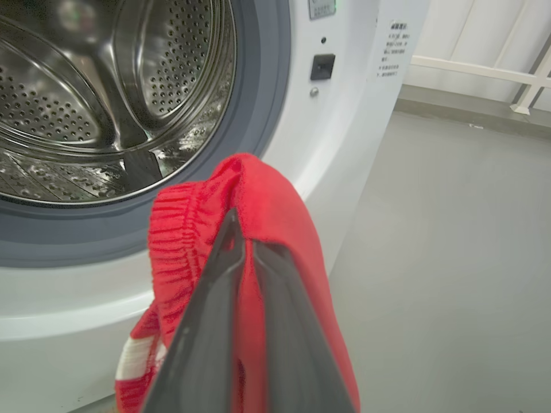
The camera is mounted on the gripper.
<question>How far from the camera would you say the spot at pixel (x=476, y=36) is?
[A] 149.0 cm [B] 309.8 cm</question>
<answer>A</answer>
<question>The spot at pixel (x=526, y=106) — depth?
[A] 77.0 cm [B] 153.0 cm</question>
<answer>B</answer>
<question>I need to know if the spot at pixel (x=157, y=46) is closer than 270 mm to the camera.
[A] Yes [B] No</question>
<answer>B</answer>
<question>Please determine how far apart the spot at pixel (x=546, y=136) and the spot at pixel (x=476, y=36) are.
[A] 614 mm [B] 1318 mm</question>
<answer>A</answer>
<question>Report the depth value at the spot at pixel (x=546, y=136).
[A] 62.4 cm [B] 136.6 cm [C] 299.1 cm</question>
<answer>B</answer>
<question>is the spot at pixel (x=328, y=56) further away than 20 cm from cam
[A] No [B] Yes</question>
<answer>B</answer>
